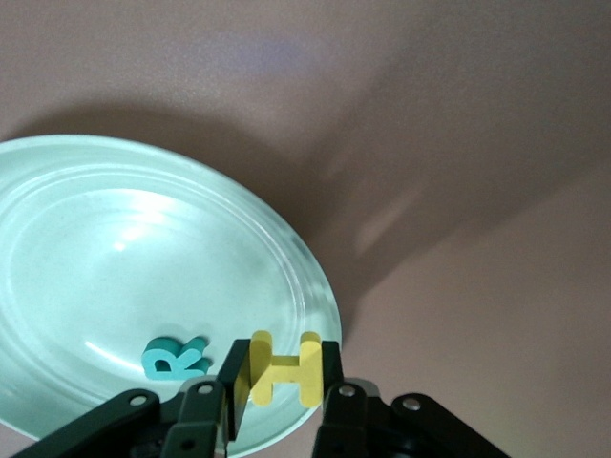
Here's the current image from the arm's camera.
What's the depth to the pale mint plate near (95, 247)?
Measured from the camera, the pale mint plate near (95, 247) is 17.6 cm away.
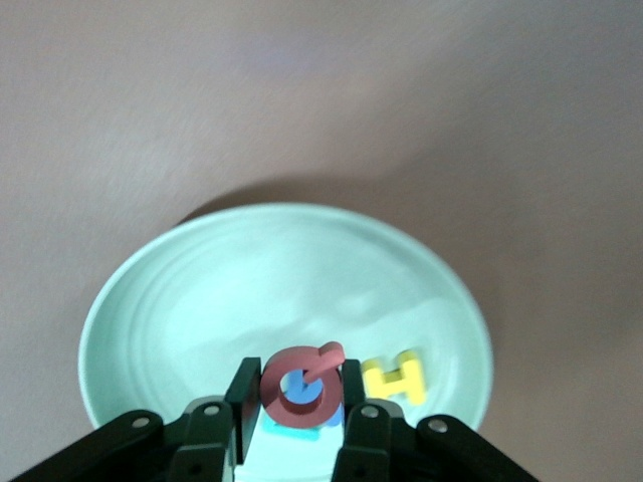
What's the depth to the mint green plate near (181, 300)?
Measured from the camera, the mint green plate near (181, 300) is 19.6 cm away.
